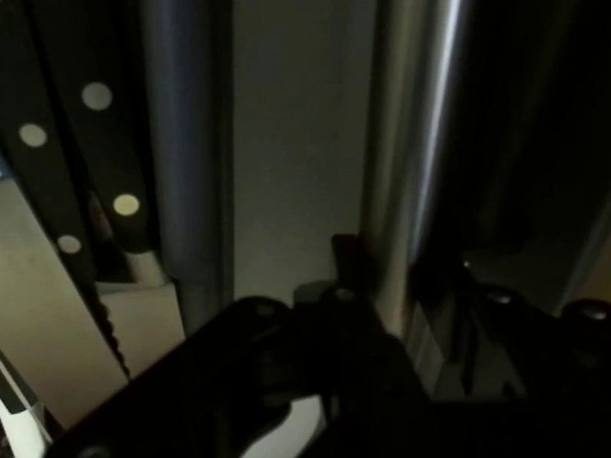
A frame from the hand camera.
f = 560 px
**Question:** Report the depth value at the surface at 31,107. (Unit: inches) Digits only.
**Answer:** 5.9

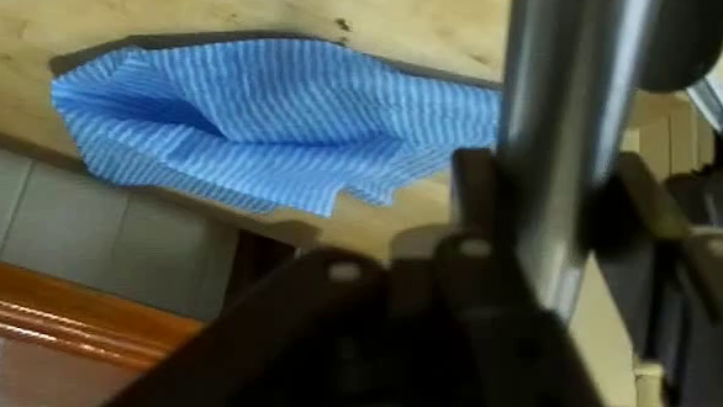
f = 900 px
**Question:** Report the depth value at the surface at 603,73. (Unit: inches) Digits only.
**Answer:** 5.3

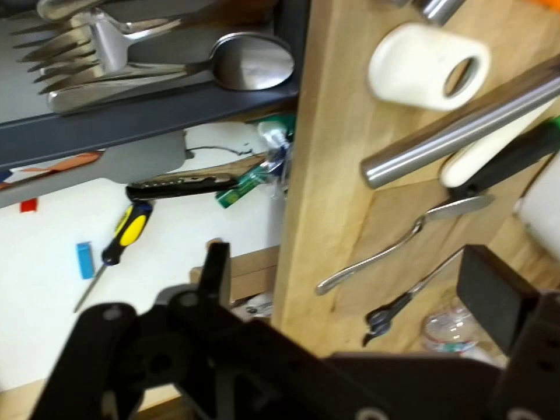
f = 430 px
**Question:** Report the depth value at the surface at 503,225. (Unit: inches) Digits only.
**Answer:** 20.5

